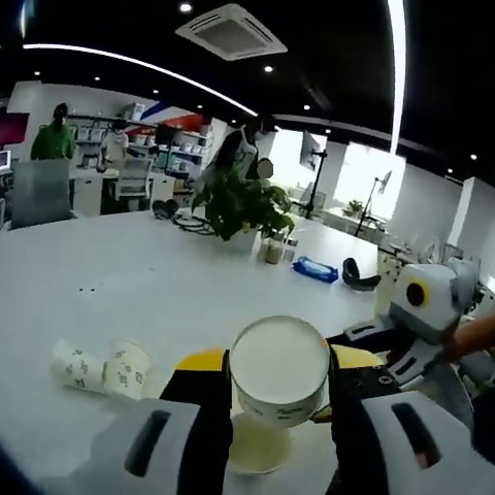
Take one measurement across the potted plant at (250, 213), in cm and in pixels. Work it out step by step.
True span ≈ 31.2 cm
Edge pixels: (215, 177), (272, 236)
Apparent span = √((272 − 215)² + (236 − 177)²) = 82 px
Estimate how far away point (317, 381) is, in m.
0.09
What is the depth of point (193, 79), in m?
3.00
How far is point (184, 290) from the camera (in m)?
0.52
